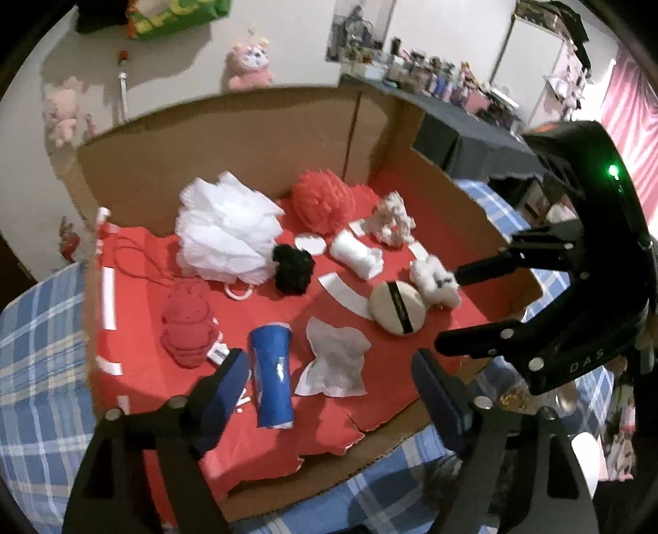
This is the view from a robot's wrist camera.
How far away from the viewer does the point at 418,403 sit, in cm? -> The depth is 16.6 centimeters.
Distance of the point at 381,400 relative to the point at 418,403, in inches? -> approx 1.1 inches
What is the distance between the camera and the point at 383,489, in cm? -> 13.8 centimeters or so.
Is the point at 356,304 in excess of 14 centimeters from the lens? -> Yes.
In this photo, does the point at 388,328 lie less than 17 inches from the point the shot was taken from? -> Yes.
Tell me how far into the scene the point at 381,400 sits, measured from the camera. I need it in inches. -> Roughly 6.9 inches from the viewpoint.
